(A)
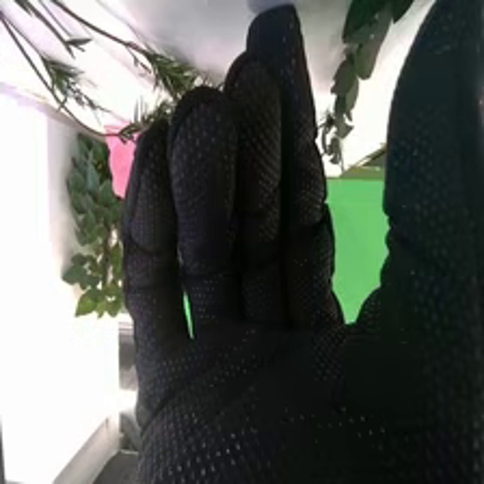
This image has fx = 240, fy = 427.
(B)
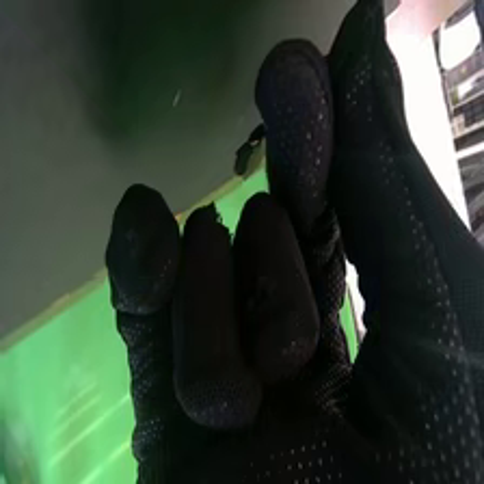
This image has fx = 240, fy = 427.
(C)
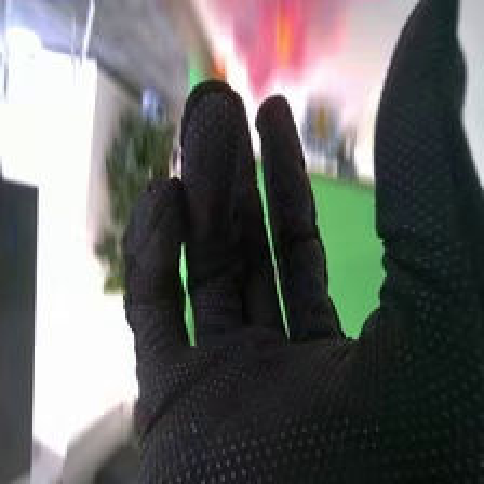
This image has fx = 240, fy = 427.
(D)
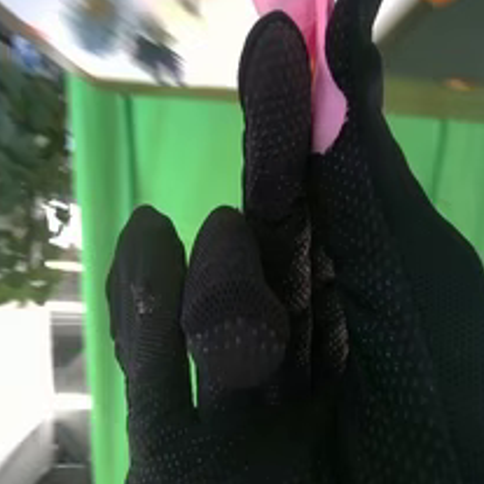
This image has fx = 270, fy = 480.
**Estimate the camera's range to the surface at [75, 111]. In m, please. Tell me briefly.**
Estimated at 1.16 m.

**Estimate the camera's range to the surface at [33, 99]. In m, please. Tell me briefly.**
Depth: 2.15 m.

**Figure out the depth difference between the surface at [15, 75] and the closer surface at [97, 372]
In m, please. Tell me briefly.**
That's about 0.87 m.

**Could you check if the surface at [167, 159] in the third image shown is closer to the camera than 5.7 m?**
Yes

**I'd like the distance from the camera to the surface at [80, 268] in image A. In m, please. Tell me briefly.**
Somewhere near 2.44 m.

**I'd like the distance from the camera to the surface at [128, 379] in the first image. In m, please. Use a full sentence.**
The surface at [128, 379] in the first image sits about 3.10 m away.

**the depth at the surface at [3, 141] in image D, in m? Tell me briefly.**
The depth is 2.08 m.

